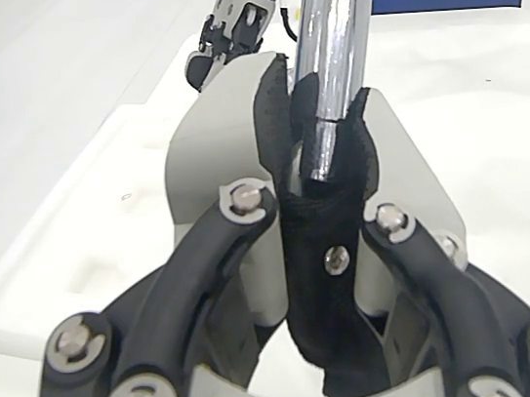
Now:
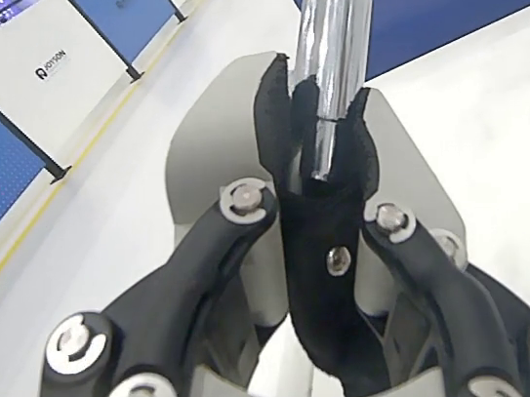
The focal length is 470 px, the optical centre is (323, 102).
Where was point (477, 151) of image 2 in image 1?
[412, 109]
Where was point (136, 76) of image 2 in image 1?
out of view
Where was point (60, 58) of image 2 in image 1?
out of view
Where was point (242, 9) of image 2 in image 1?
out of view
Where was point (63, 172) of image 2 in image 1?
out of view
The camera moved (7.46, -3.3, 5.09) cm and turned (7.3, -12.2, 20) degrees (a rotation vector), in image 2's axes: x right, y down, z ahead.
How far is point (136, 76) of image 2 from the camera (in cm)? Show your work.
Match in image 1: out of view, so can't triangulate
Estimated depth ≈ 471.9 cm
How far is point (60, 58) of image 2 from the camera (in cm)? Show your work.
Match in image 1: out of view, so can't triangulate
Estimated depth ≈ 397.7 cm
